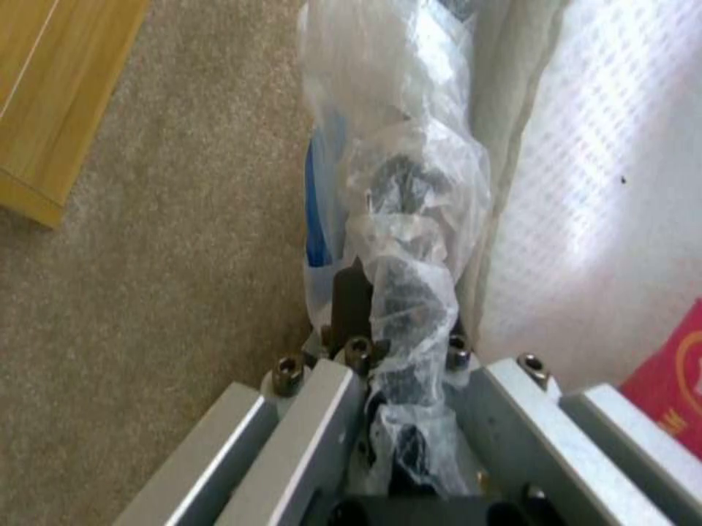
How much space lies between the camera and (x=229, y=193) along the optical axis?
35.6 cm

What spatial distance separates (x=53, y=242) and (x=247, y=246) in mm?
174

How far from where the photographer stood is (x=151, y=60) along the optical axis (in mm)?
361

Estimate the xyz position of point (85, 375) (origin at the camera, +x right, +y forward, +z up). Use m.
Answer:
(-0.235, 0.314, -0.074)

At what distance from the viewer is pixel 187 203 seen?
34.7 centimetres

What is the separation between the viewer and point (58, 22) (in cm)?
30.6

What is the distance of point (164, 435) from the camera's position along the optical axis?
317mm

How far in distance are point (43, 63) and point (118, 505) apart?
29.0 cm

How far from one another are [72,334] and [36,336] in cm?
2.9

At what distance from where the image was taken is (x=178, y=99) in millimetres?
360

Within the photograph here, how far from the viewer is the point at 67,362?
1.030 ft

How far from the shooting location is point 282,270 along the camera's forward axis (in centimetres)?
35.4

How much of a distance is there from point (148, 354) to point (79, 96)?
0.19 m

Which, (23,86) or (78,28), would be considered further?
(78,28)

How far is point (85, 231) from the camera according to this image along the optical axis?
0.33m

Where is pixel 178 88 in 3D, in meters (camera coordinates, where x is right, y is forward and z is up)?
(-0.174, 0.361, 0.136)

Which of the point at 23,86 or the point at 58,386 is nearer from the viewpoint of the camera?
the point at 23,86

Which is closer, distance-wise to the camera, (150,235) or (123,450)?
(123,450)

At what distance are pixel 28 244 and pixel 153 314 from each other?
0.401ft

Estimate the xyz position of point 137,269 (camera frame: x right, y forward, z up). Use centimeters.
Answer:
(-19.8, 33.2, -0.3)

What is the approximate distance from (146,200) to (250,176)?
9.9 centimetres
